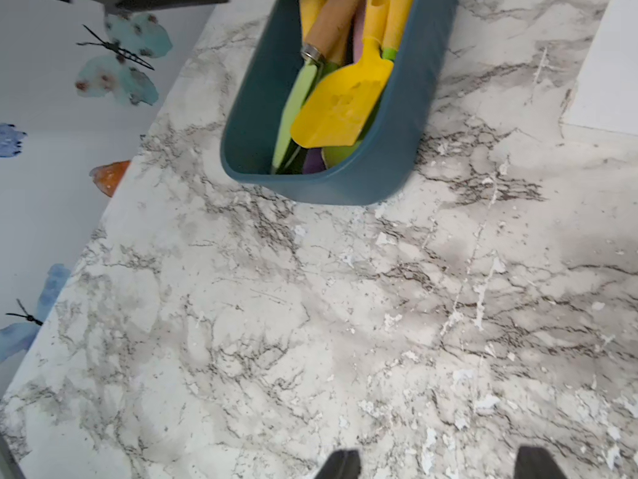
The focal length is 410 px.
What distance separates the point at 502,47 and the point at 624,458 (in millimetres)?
273

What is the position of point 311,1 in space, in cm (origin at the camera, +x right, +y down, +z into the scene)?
(-0.2, -18.9, 36.7)

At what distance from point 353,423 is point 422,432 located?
51mm

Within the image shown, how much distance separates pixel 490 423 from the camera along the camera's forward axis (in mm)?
217

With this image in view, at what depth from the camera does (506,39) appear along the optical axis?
0.300 metres

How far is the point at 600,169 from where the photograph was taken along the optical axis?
0.721ft

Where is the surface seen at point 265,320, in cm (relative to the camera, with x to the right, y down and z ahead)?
(-3.9, 6.2, 36.3)

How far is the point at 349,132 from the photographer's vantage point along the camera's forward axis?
291 millimetres

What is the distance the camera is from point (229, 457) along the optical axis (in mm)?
337

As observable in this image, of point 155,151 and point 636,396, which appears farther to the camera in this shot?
point 155,151

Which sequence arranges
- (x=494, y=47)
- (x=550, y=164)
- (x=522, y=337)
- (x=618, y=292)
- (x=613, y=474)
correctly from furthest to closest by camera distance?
(x=494, y=47), (x=550, y=164), (x=522, y=337), (x=618, y=292), (x=613, y=474)

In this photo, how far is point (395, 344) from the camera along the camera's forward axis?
27.5cm

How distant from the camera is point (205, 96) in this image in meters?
0.569

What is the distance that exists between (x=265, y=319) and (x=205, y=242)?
129 millimetres

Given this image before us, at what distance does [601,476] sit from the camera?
0.173m

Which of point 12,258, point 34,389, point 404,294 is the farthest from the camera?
point 12,258

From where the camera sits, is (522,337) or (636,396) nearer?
(636,396)

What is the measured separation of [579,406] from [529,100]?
19.2cm

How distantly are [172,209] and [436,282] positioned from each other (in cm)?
34.7

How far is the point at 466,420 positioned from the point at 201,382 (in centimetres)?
24.1

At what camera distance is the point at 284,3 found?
395 mm

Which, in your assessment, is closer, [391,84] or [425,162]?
[391,84]

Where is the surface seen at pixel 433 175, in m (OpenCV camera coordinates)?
(0.087, -0.045, 0.301)
